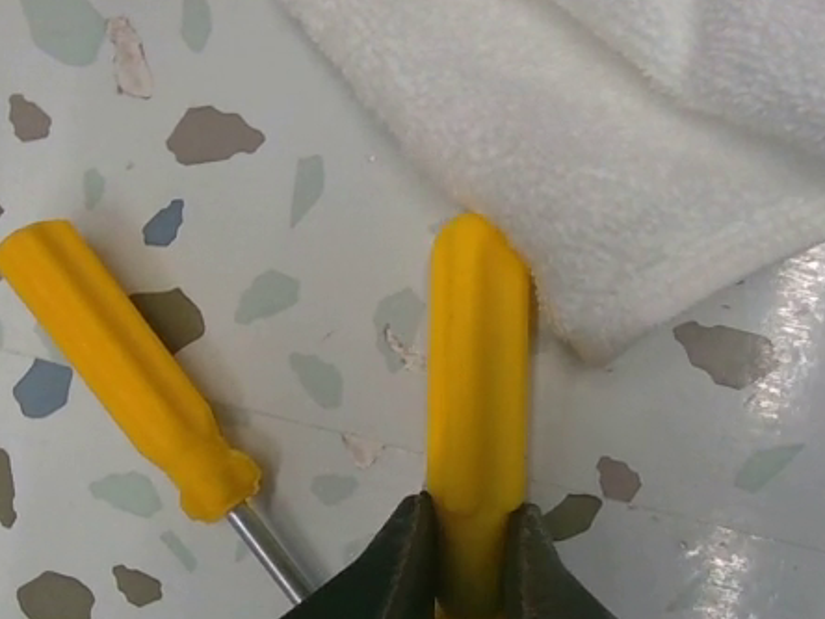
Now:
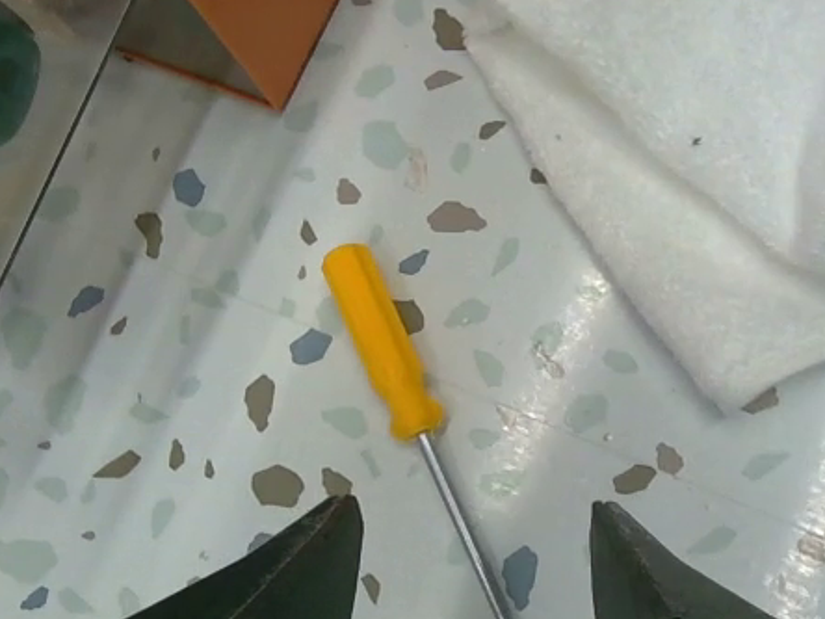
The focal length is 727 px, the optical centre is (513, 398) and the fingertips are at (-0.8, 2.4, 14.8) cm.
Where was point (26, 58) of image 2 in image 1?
out of view
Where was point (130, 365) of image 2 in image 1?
out of view
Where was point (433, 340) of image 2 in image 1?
[224, 349]
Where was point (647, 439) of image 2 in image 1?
[581, 454]
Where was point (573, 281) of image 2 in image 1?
[417, 218]
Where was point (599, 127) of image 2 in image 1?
out of view
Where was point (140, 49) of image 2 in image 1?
out of view
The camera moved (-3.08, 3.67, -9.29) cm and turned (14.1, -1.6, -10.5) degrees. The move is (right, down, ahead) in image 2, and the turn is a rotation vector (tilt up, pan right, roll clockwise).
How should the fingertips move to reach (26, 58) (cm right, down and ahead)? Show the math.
Same point in image 1: out of view, so can't triangulate
Depth by eye ≈ 18.2 cm
Right of the camera ≈ -12.4 cm
Down from the camera ≈ -8.6 cm
From the fingertips = (right, down, depth) - fingertips = (-12.4, -8.6, 18.2) - (-0.8, 2.4, 14.8) = (-11.6, -11.0, 3.4) cm
Would closing now pinch that exact spot? no
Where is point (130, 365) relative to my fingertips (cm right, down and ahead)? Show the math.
Same point in image 1: out of view, so can't triangulate
Depth by eye ≈ 26.2 cm
Right of the camera = (x - centre x) · depth / focal length = (130 - 513) · 26.2 / 727 = -13.8 cm
Down from the camera = (y - centre y) · depth / focal length = (365 - 398) · 26.2 / 727 = -1.2 cm
From the fingertips = (right, down, depth) - fingertips = (-13.8, -1.2, 26.2) - (-0.8, 2.4, 14.8) = (-13.0, -3.6, 11.4) cm
Would closing now pinch that exact spot? no
